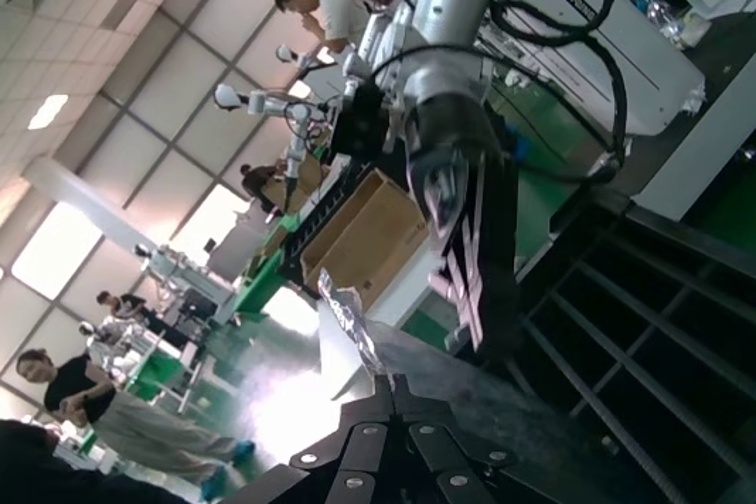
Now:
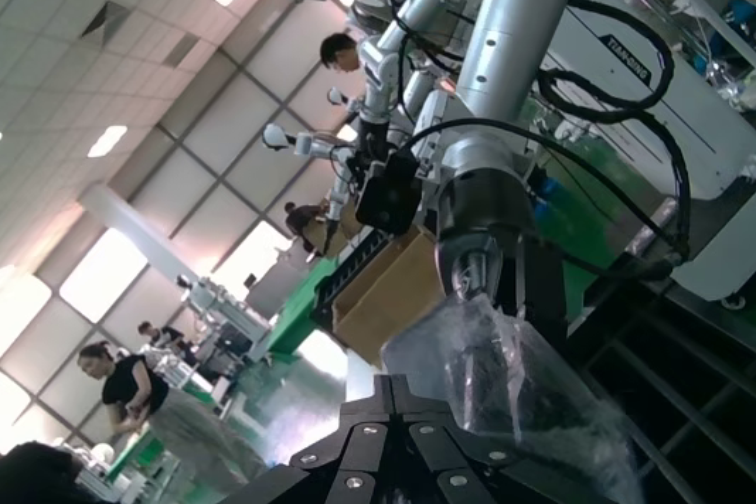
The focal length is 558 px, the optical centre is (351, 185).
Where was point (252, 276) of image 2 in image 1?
[212, 241]
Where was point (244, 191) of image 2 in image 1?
[197, 156]
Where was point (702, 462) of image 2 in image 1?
[663, 358]
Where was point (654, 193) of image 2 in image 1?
[602, 131]
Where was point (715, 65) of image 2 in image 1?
[656, 6]
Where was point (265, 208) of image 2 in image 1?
[220, 172]
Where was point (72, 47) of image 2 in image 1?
[0, 12]
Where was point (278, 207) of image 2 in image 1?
[233, 170]
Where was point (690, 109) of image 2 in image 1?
[633, 47]
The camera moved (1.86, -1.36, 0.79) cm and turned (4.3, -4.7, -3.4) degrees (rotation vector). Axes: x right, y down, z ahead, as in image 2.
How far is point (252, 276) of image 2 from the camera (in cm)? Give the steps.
Same point in image 1: (212, 241)
Lens distortion: small
With the camera's turn undone = (212, 241) rotated by (-4.3, 4.7, 3.4) degrees = (254, 275)
Shift in x = 254 − 252 = 2 px, too small to triangulate
Depth ≈ 713.7 cm
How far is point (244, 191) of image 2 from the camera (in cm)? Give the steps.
Same point in image 1: (197, 156)
Lens distortion: small
With the camera's turn undone = (197, 156) rotated by (-4.3, 4.7, 3.4) degrees = (246, 191)
Shift in x = 246 − 244 = 2 px, too small to triangulate
Depth ≈ 719.4 cm
